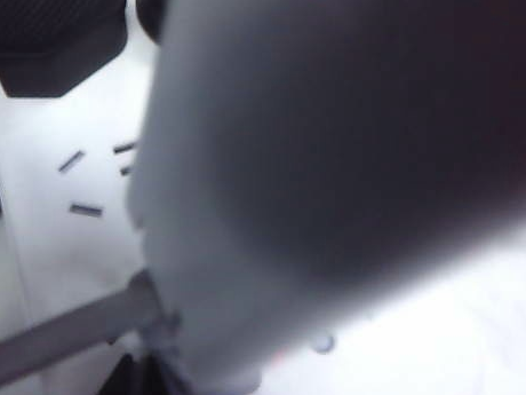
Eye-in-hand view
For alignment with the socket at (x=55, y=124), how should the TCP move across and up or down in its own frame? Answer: Left 26 millimeters, then up 22 millimeters
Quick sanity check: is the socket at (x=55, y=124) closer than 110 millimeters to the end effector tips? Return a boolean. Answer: True
